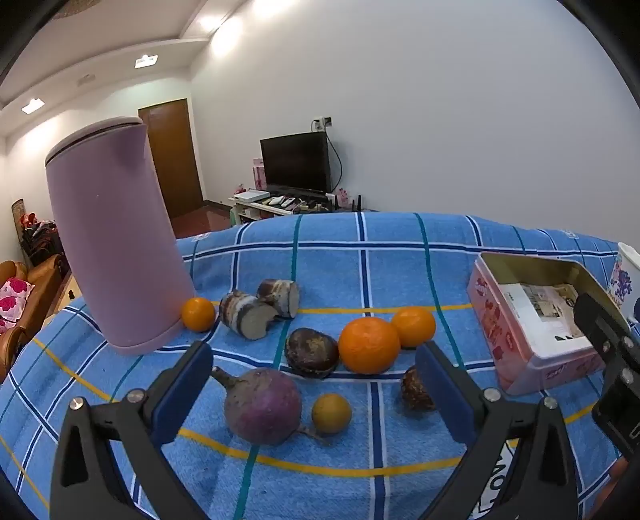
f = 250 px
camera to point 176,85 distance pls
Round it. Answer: 2.76 m
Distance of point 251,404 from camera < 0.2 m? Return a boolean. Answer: true
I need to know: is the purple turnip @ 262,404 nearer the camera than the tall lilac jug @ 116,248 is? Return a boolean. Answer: true
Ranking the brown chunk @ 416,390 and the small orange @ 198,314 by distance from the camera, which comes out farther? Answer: the small orange
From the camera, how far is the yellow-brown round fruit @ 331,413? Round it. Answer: 0.13 m
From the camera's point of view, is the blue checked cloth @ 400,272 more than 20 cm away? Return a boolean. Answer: true
